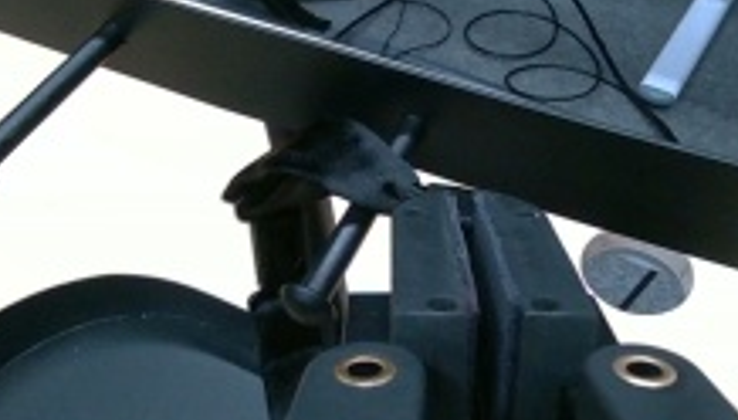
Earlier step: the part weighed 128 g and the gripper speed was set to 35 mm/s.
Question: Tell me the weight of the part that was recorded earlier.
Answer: The part weighed 128 g.

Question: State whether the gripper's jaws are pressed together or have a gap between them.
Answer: The jaws are close together, with a narrow gap between them.

Question: Give an estimate of the distance between the spot at pixel (705, 211) and the spot at pixel (529, 347). [millimeters] Tell me briefly.
Answer: About 55 millimeters.

Question: Camera-to-point located at (397, 103) range in millimeters? Tell me briefly.
Answer: I'd say 125 millimeters.

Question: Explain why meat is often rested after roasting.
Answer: Resting lets the juices settle back through the meat, so less runs out when it is carved.

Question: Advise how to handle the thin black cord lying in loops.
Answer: Pick it up gently and keep the loops loose so that it doesn't snag or tangle.

Question: Between the point located at (397, 103) and the spot at pixel (177, 303), how far is it in millimeters? Tell me briefly.
Answer: Approximately 215 millimeters.

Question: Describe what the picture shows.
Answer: A dark gripper is close to a black-edged tray or shelf that holds looped black cord and a pale strip, with dark rods, a rounded dark object and a small grey disc against a bright white background.

